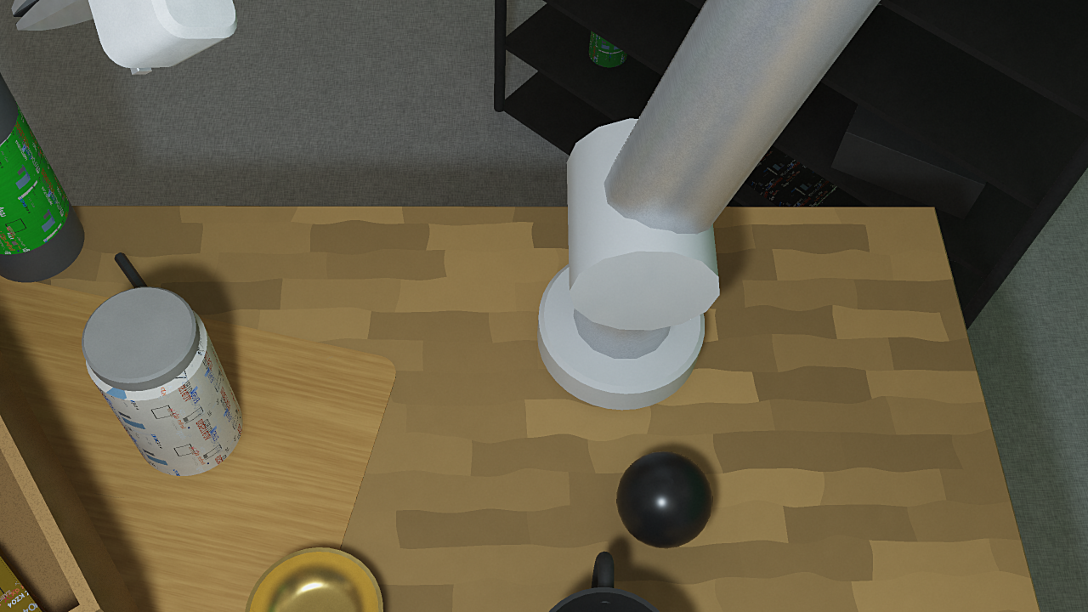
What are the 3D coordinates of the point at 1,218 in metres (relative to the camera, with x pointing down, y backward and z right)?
(-0.063, -0.808, -0.395)

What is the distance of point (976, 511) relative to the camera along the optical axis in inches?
32.03

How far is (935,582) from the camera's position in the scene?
784 mm

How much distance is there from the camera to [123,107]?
1898 millimetres

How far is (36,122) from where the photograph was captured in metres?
1.872

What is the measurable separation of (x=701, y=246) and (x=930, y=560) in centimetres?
29.9

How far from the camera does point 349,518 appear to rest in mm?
789

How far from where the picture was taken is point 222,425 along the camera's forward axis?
77.1 centimetres

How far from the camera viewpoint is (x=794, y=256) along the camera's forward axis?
92.5 centimetres

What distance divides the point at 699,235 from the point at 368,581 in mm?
318

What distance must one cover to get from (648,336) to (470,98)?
1.219m

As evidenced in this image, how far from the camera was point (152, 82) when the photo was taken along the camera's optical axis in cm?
193.0

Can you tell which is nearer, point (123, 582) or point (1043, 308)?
point (123, 582)

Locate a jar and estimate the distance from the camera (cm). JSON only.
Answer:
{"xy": [162, 380], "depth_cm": 68.5}

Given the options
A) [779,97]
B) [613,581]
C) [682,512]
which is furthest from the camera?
[682,512]

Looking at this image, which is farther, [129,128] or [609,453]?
[129,128]

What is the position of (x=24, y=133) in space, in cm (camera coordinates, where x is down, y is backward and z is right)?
(-12.2, -78.4, -36.8)

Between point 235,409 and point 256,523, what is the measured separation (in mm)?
82
